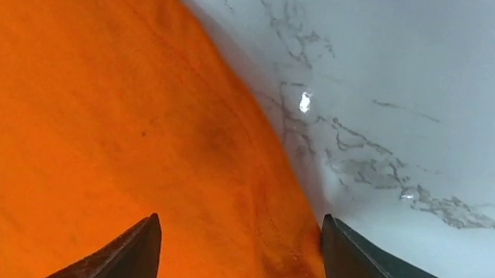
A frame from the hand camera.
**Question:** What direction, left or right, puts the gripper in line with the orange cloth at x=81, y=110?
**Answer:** Left, no doubt.

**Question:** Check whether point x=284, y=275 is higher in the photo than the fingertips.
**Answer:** No.

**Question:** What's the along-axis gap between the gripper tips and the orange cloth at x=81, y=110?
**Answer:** 49 mm along the approach axis.

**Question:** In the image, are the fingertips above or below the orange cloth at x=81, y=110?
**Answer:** The fingertips appear below the orange cloth at x=81, y=110 in the image.

